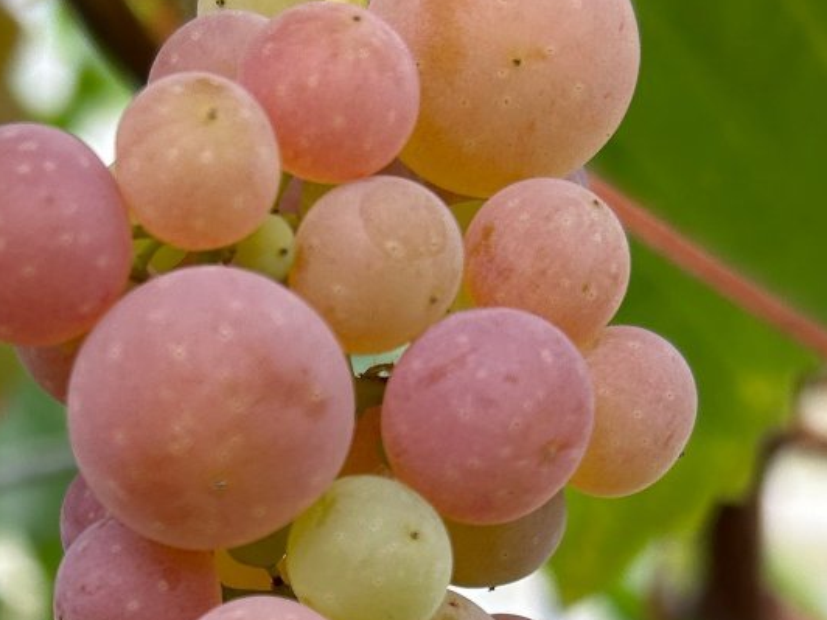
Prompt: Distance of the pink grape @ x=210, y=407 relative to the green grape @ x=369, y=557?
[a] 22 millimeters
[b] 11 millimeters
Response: [a]

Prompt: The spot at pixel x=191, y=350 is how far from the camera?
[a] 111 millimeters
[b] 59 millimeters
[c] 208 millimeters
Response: [c]

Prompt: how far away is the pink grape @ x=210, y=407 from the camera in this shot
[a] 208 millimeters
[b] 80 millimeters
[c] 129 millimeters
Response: [a]

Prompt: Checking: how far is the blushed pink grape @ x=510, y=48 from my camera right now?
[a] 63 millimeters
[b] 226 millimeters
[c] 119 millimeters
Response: [b]

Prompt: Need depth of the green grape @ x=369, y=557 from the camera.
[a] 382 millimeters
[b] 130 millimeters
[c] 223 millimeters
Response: [c]

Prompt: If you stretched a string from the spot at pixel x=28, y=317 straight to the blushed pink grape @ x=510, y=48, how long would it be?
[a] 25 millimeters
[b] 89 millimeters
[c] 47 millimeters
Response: [c]

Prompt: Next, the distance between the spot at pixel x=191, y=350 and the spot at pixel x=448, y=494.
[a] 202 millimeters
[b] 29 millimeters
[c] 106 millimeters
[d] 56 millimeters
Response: [b]

